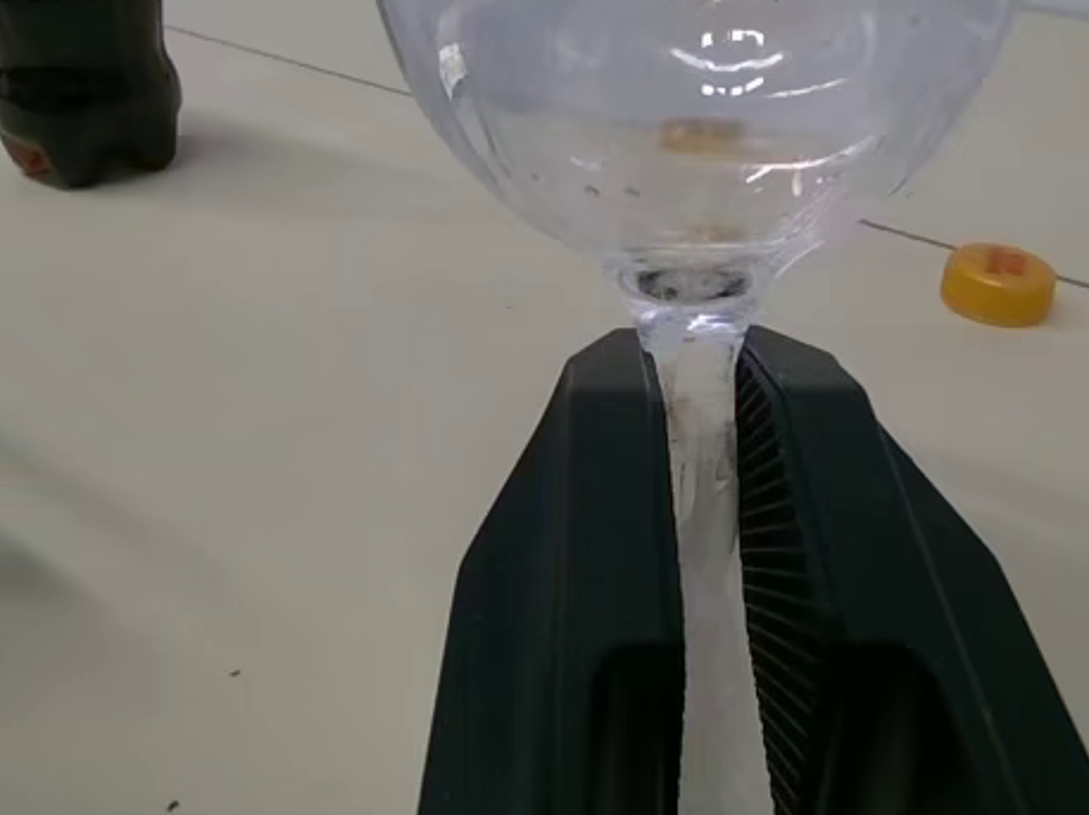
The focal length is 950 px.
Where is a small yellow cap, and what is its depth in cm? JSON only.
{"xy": [999, 286], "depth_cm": 25.5}
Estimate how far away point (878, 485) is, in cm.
6.8
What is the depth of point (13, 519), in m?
0.19
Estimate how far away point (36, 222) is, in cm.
30.6
